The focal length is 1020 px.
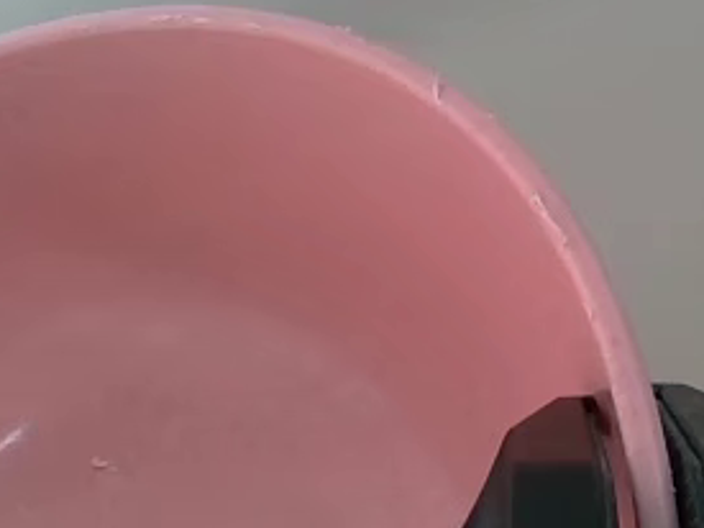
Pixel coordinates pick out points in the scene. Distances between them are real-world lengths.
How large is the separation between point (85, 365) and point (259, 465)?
29 millimetres

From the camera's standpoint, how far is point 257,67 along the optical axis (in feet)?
0.352

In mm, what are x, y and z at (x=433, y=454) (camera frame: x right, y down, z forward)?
(10, 23, 123)

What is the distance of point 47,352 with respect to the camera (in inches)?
5.70

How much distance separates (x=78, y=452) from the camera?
0.144 meters

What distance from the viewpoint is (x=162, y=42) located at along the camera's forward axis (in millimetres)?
112

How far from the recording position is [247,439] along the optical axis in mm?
135

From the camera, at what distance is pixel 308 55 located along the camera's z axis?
10.1cm

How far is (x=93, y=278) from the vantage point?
141mm

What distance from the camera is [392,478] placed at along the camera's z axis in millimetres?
125

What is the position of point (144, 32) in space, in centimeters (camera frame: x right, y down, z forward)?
(-2.1, -2.4, 11.3)

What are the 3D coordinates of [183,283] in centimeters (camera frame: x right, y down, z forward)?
(-2.1, 0.3, 13.7)

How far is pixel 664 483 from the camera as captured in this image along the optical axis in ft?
0.240
